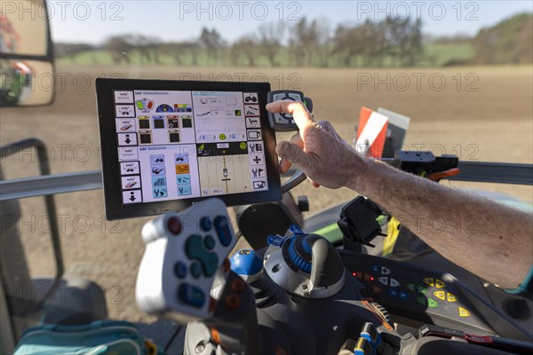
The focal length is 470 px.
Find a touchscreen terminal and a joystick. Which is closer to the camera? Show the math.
Touchscreen terminal: pixel (185, 145), depth ≈ 76.2 cm
Joystick: pixel (184, 261), depth ≈ 49.4 cm
Depths: 49.4 < 76.2
Answer: joystick
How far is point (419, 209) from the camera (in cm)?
78.9
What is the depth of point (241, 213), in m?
1.052
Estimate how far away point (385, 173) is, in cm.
82.7
